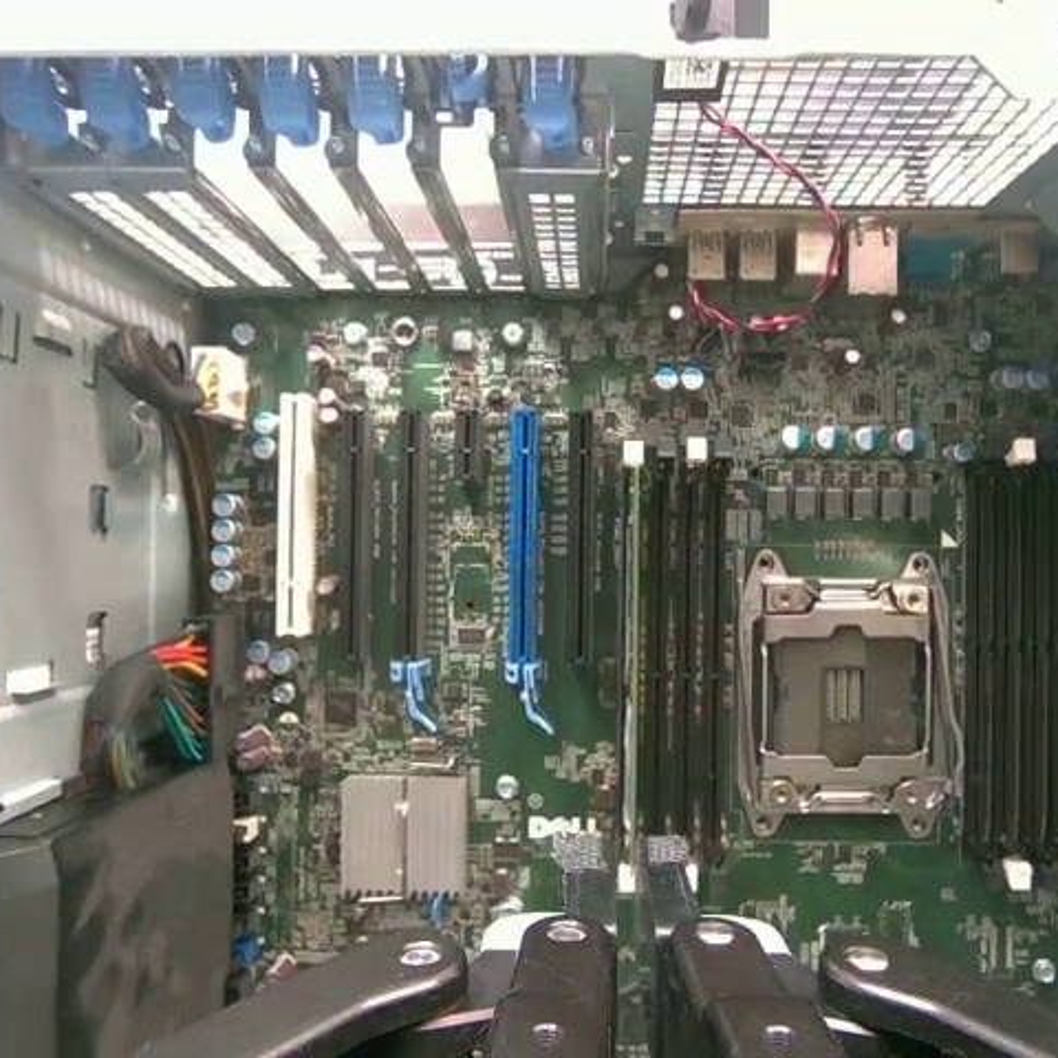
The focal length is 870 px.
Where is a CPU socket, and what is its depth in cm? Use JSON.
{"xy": [836, 688], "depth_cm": 31.6}
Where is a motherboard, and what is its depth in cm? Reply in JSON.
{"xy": [616, 567], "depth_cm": 32.1}
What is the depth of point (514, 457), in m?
0.313
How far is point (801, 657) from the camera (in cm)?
31.6
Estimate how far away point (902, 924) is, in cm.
31.6
